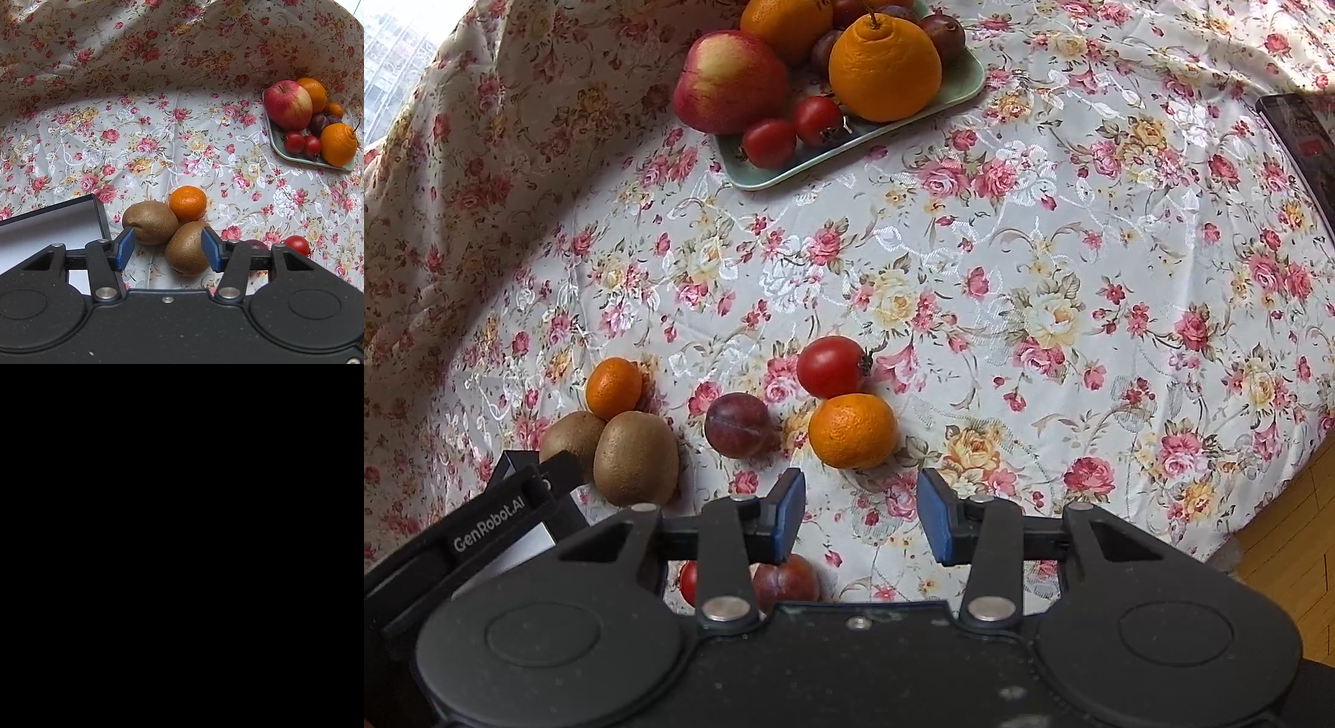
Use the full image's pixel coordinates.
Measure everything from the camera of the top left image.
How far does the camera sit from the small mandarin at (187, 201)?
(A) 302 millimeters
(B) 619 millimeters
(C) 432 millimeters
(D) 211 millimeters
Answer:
D
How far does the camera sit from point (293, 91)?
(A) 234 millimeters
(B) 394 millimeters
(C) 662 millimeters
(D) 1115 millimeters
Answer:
A
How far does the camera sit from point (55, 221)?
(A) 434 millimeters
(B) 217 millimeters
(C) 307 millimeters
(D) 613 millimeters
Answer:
B
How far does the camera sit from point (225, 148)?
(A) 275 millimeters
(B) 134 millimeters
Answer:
A
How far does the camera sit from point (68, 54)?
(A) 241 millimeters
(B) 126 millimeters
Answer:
A
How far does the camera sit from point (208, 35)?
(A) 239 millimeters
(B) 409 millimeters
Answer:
A
